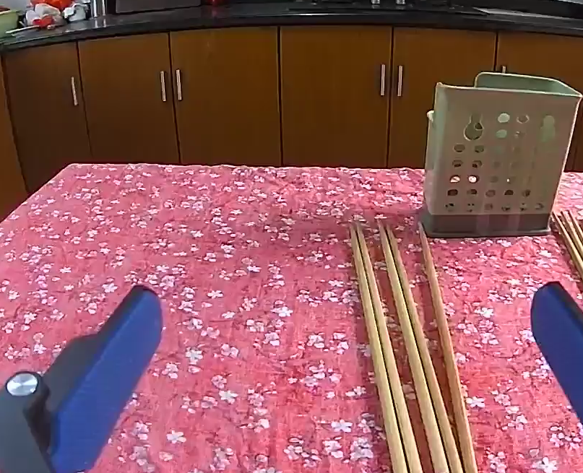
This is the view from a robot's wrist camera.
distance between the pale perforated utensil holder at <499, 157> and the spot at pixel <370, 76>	46 in.
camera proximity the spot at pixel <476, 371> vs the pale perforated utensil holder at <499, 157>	The spot at pixel <476, 371>.
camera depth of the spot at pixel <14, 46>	55 in.
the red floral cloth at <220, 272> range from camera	14 in.
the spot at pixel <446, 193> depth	15 in.
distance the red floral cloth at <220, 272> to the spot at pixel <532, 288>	10 in.
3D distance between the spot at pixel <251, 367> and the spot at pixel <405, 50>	53 in.
